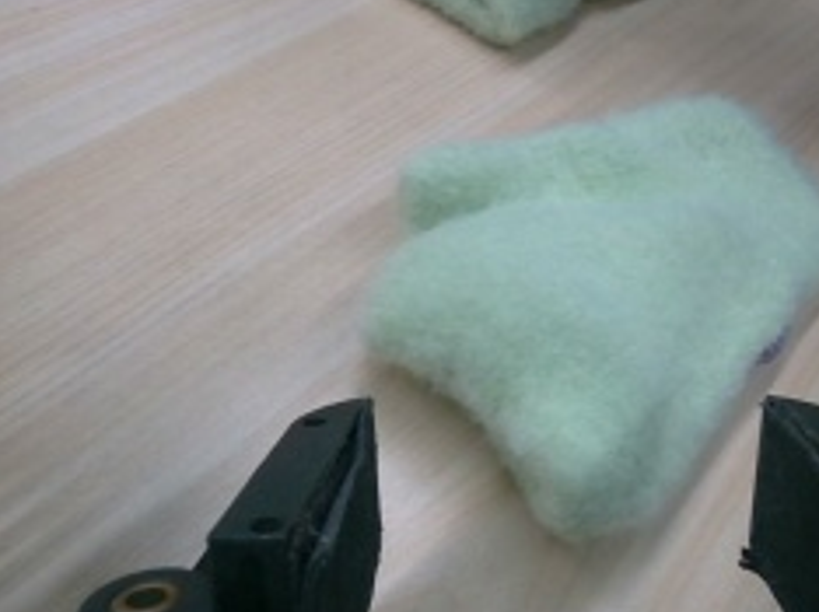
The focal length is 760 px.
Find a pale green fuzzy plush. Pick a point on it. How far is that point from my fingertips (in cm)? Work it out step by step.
Where the fingertips would meet: pixel (575, 449), depth ≈ 11.4 cm
Pale green fuzzy plush: pixel (621, 250), depth ≈ 13.3 cm
Ahead = object depth - fingertip depth = 13.3 - 11.4 = 1.9 cm
Right of the fingertips ≈ 1.0 cm
Down from the fingertips ≈ -3.4 cm
Total distance = √(ahead² + right² + down²) = √(1.9² + 1.0² + (-3.4)²) = 4.0 cm
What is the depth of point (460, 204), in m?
0.15
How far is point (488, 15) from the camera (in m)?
0.21
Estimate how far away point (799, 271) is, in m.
0.16
